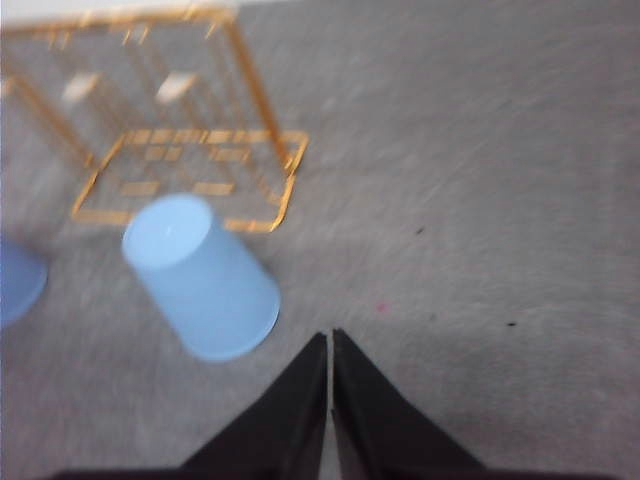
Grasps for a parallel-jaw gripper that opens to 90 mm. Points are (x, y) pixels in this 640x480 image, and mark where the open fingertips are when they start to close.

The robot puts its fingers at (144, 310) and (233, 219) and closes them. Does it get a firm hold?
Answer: Yes

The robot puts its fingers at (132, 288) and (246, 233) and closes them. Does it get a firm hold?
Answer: Yes

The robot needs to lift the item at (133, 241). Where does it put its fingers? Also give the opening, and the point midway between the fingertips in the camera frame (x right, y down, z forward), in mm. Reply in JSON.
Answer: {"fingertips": [[136, 305], [247, 229]], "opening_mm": 84, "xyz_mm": [-88, 18, 295]}

